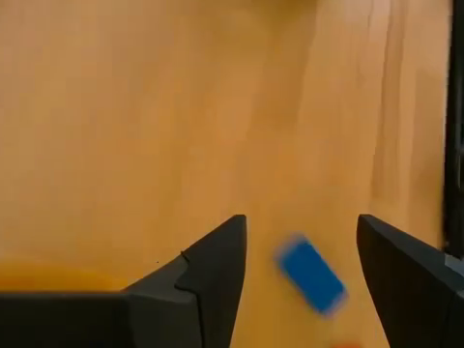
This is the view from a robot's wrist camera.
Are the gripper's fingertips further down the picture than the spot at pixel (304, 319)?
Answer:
No.
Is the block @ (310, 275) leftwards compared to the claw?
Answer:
No
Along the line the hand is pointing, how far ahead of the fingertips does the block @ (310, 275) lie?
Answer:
Looks like 134 mm.
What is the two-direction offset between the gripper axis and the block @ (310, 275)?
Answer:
The gripper should go 26 mm right and 122 mm down.
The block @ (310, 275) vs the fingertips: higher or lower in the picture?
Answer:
In the picture, the block @ (310, 275) appears lower than the fingertips.
